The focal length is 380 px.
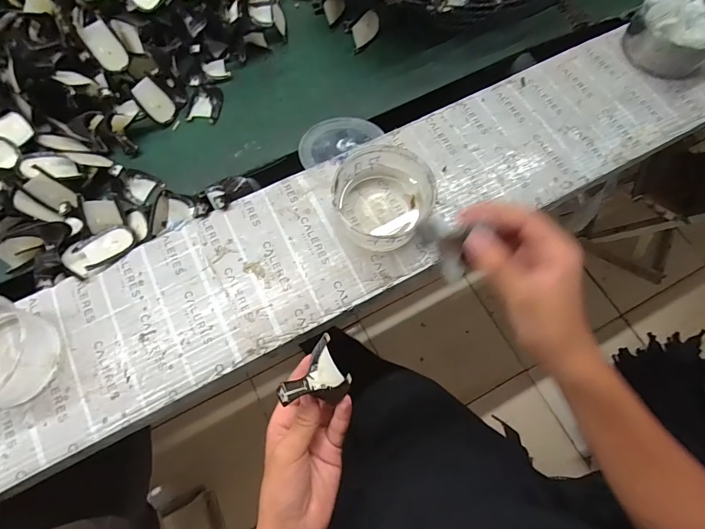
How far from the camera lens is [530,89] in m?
0.561

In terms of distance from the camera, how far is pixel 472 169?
51.4 cm

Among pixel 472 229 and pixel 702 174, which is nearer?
pixel 472 229

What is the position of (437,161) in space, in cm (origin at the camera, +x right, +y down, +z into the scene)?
(11.6, -14.0, 51.8)

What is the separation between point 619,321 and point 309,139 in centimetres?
131.3

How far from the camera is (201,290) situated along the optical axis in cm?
45.8

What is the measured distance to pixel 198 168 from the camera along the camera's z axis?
1.770 feet

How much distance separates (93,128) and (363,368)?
1.808 feet

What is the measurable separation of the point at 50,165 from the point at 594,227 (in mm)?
1551

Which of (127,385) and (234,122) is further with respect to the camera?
(234,122)

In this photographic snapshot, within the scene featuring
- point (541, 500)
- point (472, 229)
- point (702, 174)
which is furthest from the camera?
point (702, 174)

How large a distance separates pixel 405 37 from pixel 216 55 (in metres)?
0.306

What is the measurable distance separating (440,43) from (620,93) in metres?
0.282

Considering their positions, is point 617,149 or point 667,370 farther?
point 667,370

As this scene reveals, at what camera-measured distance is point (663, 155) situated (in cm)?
116.2

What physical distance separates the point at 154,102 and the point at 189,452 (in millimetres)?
1011

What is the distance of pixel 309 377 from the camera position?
31.9cm

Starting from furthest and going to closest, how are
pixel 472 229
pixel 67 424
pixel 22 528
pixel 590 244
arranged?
pixel 590 244
pixel 22 528
pixel 67 424
pixel 472 229

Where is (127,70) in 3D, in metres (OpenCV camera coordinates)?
(-0.331, -0.285, 0.559)

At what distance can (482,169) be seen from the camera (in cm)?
51.5

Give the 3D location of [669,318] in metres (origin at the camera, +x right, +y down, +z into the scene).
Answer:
(1.163, 0.197, 1.397)

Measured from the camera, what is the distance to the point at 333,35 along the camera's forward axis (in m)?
0.627

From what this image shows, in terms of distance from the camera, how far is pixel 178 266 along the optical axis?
47.0 centimetres
